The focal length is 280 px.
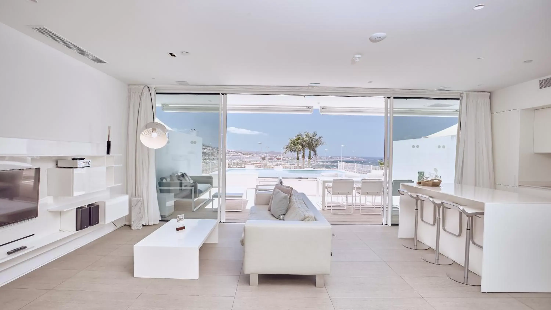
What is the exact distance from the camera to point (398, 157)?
17.3ft

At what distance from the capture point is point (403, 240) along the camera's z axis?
4324mm

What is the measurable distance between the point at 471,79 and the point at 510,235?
8.65ft

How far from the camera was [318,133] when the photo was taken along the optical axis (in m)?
13.4

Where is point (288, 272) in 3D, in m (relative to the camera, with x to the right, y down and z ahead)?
(0.12, 1.13, 2.68)

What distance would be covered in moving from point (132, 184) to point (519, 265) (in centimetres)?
541

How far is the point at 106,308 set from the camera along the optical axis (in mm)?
2307

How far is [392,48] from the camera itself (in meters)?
3.11

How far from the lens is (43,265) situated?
3.15 meters

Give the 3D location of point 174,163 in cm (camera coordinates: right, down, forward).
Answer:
(-188, 16, 518)

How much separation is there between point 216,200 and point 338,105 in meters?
3.95

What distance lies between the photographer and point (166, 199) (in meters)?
5.21

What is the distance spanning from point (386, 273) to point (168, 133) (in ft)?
13.3

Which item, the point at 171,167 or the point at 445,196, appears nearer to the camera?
the point at 445,196

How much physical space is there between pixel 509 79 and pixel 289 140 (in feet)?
32.2

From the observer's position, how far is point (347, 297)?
2553mm

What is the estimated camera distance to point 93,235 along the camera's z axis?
4.05 metres

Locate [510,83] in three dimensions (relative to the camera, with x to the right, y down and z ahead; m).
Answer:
(3.82, -1.16, 4.52)

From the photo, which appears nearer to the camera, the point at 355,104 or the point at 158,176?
the point at 158,176

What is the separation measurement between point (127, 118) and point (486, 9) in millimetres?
5220

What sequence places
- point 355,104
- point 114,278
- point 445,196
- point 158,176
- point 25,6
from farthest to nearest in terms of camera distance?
point 355,104, point 158,176, point 445,196, point 114,278, point 25,6

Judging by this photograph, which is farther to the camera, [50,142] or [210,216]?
[210,216]

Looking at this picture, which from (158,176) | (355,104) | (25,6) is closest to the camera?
(25,6)
